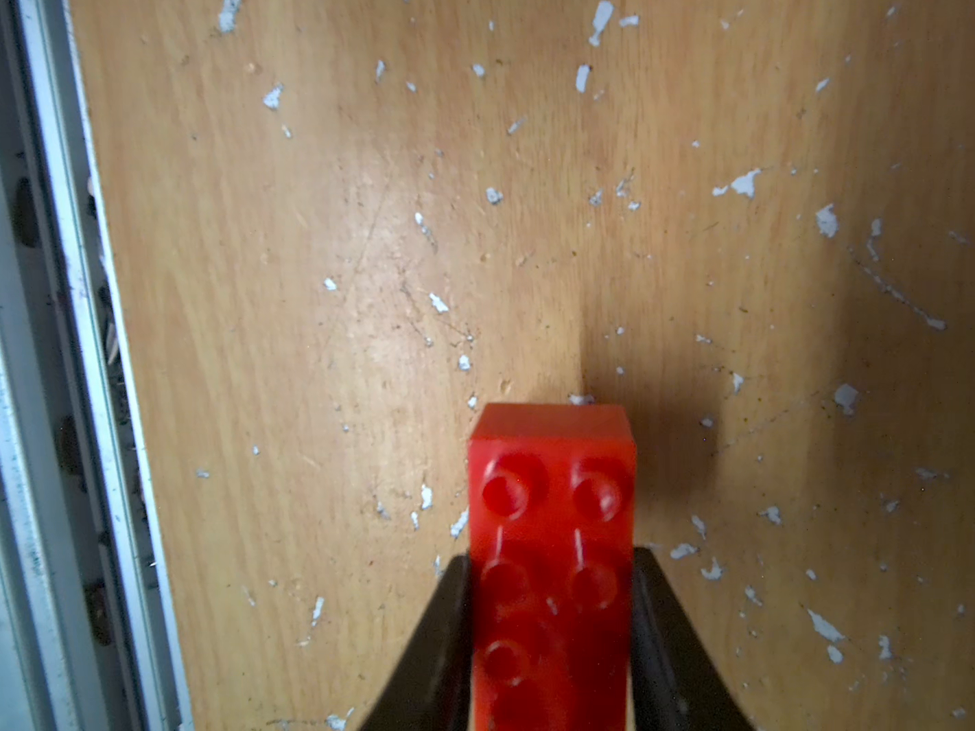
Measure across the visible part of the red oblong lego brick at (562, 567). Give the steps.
True span ≈ 2.8 cm
Edges: (473, 567), (630, 567)
Apparent span = 630 - 473 = 157 px
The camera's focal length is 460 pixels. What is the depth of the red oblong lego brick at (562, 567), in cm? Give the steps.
Depth = focal length · true span / apparent span = 460 · 2.8 / 157 = 8.2 cm
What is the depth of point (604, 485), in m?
0.080
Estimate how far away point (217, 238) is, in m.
0.147
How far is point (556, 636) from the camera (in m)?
0.081
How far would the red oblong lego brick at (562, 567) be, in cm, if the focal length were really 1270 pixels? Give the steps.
Depth = focal length · true span / apparent span = 1270 · 2.8 / 157 = 22.6 cm
